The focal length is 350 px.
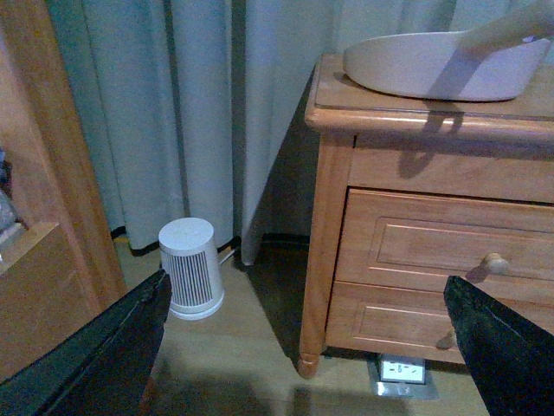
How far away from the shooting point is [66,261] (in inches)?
15.21

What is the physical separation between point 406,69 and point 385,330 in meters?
0.36

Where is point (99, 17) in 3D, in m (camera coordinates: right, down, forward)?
(-0.299, -0.330, 0.579)

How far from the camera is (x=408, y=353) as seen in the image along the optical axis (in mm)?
529

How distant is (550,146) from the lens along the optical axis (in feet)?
1.08

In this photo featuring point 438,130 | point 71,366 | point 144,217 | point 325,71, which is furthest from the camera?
point 144,217

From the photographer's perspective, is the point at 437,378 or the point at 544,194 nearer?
the point at 544,194

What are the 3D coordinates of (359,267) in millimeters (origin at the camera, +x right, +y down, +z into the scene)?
(108, 71, 450)

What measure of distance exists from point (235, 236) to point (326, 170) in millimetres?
539

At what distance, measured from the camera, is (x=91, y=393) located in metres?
0.06

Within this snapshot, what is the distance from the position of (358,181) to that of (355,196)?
0.02m

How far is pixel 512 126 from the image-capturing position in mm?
320

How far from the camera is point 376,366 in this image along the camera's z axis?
2.159 feet

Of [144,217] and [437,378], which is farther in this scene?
[144,217]

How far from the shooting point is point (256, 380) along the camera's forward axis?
25.28 inches

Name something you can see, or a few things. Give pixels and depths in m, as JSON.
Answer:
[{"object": "floor socket plate", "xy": [402, 373], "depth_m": 0.619}, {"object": "drawers", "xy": [433, 252], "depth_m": 0.419}, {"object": "small white ribbed appliance", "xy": [190, 266], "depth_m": 0.700}]

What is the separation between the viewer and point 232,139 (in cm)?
74.0

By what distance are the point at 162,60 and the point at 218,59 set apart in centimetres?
11.9
